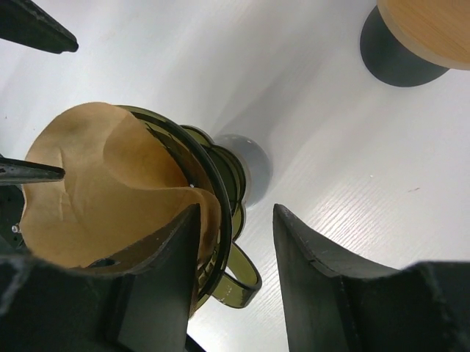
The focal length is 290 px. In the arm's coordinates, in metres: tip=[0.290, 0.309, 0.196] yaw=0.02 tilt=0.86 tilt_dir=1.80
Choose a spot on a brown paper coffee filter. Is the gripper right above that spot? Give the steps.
Brown paper coffee filter: at (123, 188)
Going straight down, the gripper lands at: (232, 207)
Gap right in the image ≈ -0.038 m
Gap up in the image ≈ 0.013 m
Image right, in the arm's axes = (cos(yaw), sin(yaw)) = (cos(0.02), sin(0.02)) = (1.000, 0.020)
Image up, in the arm's axes = (-sin(yaw), cos(yaw)) = (-0.020, 1.000)
Move = gap right · image right + gap up · image up = -0.038 · (1.000, 0.020) + 0.013 · (-0.020, 1.000) = (-0.038, 0.012) m
New position = tip + move = (0.290, 0.309) + (-0.038, 0.012) = (0.252, 0.321) m
Distance to move = √((-0.038)² + 0.012²) = 0.040 m
Lined up (within 0.02 m)? 0.040 ≥ 0.02, so no
